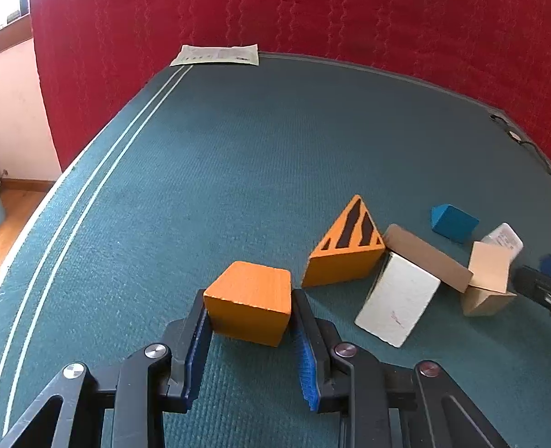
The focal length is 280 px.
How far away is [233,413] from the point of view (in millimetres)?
99

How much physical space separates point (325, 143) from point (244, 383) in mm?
208

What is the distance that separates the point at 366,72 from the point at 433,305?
0.450 meters

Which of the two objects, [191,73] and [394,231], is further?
[191,73]

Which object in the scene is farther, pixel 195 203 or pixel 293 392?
pixel 195 203

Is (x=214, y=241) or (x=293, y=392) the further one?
(x=214, y=241)

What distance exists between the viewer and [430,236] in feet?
0.600

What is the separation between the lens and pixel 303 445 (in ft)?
0.299

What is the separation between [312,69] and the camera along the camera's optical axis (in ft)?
1.353

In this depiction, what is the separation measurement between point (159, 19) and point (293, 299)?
0.593m

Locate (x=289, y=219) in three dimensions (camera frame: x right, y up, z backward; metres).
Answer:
(0.009, 0.003, -0.179)

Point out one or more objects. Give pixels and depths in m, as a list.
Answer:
- green tabletop [205, 158]: 0.216 m

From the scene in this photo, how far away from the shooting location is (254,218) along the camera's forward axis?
177 millimetres

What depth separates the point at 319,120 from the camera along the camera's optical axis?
28.1 cm

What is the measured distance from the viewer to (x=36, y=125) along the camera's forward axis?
97.1cm

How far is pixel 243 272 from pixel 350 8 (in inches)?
21.72

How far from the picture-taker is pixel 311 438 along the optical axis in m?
0.094

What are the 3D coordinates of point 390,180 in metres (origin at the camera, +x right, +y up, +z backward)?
(0.097, 0.037, -0.223)
